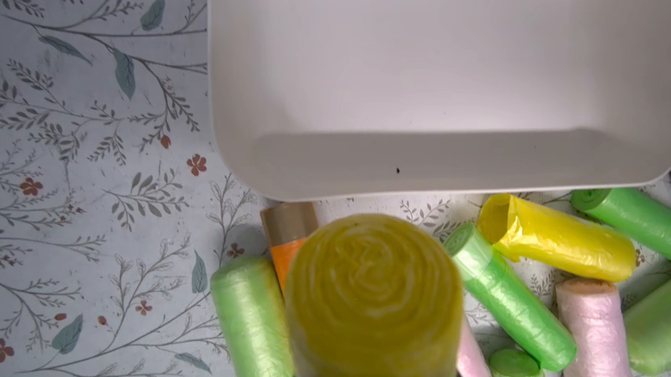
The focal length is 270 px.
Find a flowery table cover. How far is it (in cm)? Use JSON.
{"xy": [121, 210], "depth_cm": 23.0}
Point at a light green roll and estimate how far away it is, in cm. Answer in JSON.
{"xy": [620, 207], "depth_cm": 25.5}
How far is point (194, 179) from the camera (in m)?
0.238
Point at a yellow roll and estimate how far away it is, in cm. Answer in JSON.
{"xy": [526, 229], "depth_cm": 23.0}
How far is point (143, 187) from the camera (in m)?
0.232
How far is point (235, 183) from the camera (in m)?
0.243
